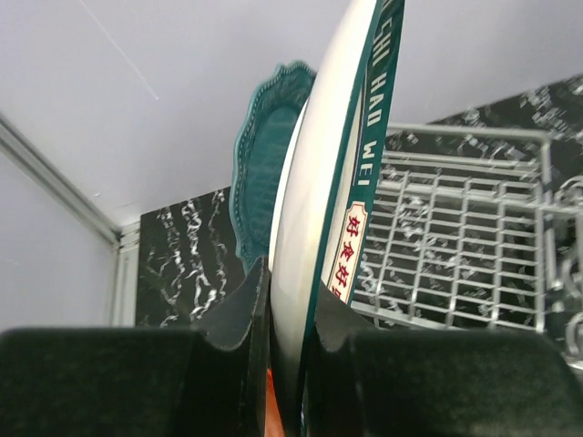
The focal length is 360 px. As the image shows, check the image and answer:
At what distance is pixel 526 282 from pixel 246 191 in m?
0.451

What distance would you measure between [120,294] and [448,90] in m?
0.742

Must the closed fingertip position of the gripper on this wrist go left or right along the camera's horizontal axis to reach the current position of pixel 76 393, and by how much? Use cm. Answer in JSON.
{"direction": "left", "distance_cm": 1.7}

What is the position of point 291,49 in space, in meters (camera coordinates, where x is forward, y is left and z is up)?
(0.558, 0.001, 0.273)

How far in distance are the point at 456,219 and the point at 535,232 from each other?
0.113 metres

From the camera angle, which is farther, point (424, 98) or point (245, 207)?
point (424, 98)

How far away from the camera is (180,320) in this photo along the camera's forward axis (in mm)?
580

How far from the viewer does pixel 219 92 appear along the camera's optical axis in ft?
1.915

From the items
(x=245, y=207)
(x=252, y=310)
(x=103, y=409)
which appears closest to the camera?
(x=103, y=409)

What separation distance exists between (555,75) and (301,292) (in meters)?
0.892

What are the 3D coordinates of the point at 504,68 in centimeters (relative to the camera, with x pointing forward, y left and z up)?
(68.4, -41.2, 29.9)

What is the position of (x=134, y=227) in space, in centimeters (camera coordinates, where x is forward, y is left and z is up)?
(75.2, 33.7, -1.1)

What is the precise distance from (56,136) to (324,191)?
635 mm

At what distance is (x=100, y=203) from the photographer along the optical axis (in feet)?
2.307

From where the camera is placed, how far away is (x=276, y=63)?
571 millimetres

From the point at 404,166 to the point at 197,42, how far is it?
422 mm

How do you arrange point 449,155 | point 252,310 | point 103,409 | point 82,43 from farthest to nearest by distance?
point 449,155 → point 82,43 → point 252,310 → point 103,409

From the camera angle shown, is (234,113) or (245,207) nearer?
(245,207)

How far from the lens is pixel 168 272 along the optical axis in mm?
645

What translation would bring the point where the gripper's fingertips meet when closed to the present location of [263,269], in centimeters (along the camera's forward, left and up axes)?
(-2.5, 0.8, 0.2)

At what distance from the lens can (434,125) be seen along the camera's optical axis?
73.6 cm

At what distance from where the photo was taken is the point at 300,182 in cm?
9.7

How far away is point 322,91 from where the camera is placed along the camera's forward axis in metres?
0.096

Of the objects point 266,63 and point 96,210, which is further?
point 96,210

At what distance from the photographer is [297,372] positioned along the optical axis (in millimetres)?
96

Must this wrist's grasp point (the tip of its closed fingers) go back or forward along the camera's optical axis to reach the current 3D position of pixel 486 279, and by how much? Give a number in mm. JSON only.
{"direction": "forward", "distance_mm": 366}

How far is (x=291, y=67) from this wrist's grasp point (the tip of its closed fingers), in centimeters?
19.1
